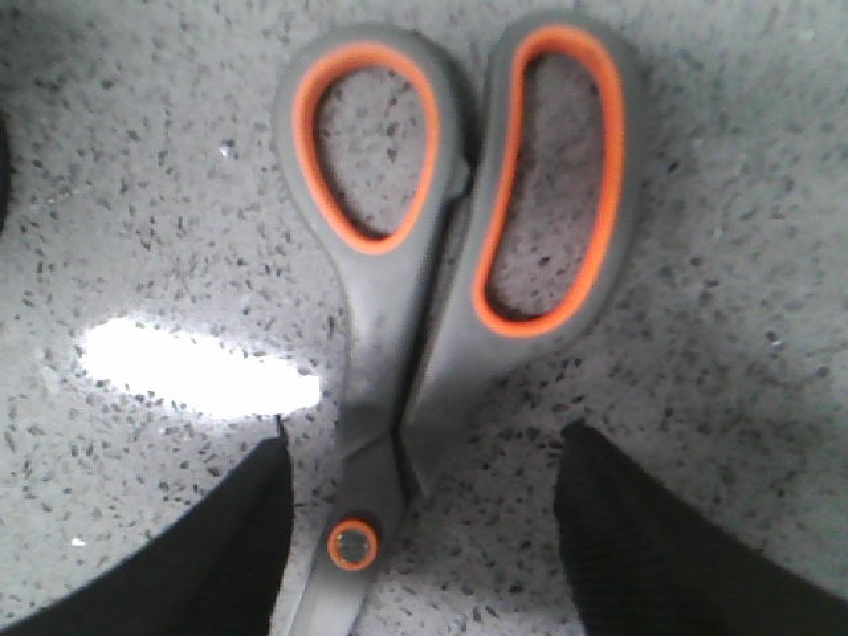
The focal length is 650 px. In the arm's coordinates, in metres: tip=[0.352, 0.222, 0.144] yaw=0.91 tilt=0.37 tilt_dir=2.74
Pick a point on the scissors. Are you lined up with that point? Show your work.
Scissors: at (416, 380)
Spot straight below the gripper: (440, 456)
Gap right in the picture ≈ -0.004 m
Gap up in the picture ≈ 0.016 m
Picture right, in the arm's axes = (cos(yaw), sin(yaw)) = (cos(0.91), sin(0.91)) = (0.614, 0.790)
Picture up, in the arm's axes = (-sin(yaw), cos(yaw)) = (-0.790, 0.614)
Move = gap right × picture right + gap up × picture up = -0.004 × (0.614, 0.790) + 0.016 × (-0.790, 0.614) = (-0.015, 0.007) m
New position = tip + move = (0.352, 0.222) + (-0.015, 0.007) = (0.337, 0.229) m
Length of the move = √((-0.015)² + 0.007²) = 0.017 m
Lined up (within 0.02 m)? 0.017 < 0.02, so yes
